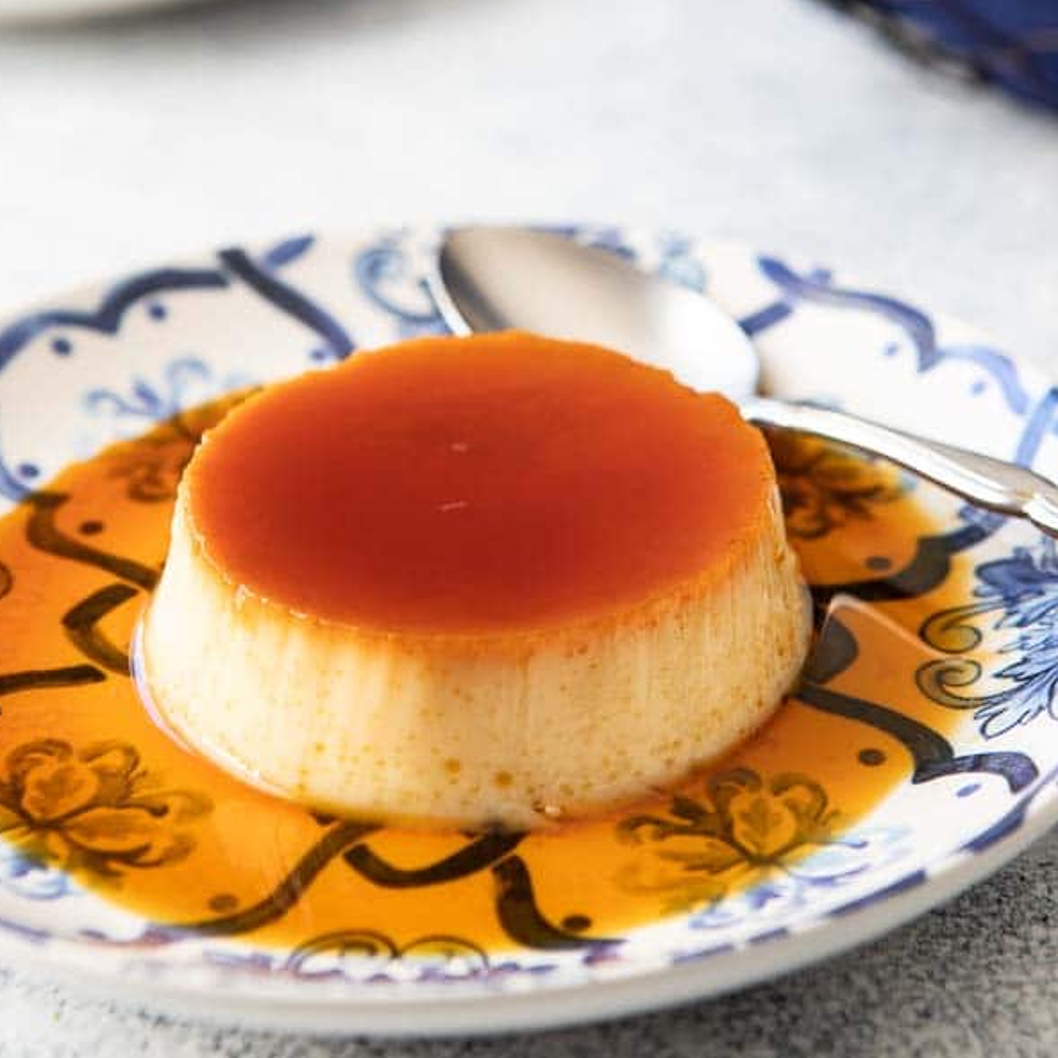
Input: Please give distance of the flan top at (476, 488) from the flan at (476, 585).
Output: About 0.7 inches.
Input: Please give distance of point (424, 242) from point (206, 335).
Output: About 1.4 inches.
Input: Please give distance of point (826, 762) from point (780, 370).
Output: About 3.6 inches.
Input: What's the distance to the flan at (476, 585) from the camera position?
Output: About 17.3 inches.
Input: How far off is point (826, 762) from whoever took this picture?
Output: About 17.3 inches.
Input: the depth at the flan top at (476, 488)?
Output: About 17.9 inches.
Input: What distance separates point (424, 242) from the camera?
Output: About 21.0 inches.
